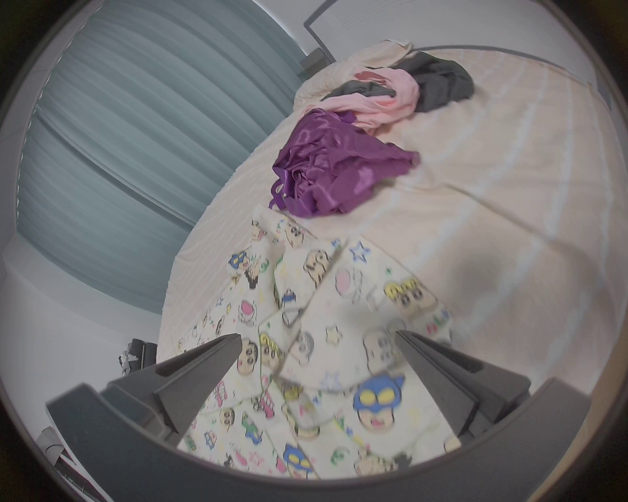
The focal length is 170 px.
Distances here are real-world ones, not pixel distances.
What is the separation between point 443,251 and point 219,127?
60.33 inches

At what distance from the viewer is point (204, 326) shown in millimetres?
345

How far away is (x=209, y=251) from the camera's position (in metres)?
0.576

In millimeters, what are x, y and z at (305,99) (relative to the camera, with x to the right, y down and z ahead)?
(-46, -897, 798)

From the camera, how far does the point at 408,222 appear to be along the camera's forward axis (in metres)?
0.172

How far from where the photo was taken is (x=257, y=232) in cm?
27.2

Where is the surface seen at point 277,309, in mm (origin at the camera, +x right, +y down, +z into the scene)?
(-45, 74, 208)

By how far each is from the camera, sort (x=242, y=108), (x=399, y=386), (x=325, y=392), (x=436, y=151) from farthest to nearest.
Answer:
(x=242, y=108) > (x=436, y=151) > (x=325, y=392) > (x=399, y=386)

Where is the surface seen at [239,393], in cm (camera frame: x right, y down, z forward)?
(-10.8, 21.1, 19.2)

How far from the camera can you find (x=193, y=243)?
87.4 centimetres

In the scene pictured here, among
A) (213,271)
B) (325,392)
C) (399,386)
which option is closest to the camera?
(399,386)

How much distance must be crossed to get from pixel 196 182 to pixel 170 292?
2.944ft

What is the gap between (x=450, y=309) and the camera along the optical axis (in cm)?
11.4

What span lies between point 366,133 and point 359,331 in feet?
0.871

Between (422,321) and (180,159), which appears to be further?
(180,159)

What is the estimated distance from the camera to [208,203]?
1.317m

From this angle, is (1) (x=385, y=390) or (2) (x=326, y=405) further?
(2) (x=326, y=405)

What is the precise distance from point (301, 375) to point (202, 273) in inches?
20.12

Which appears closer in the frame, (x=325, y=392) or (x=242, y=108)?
(x=325, y=392)

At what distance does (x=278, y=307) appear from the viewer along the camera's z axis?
0.210 metres

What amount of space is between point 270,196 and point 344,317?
360mm

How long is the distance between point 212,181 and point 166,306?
1015 mm

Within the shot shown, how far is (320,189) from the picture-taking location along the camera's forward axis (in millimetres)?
211
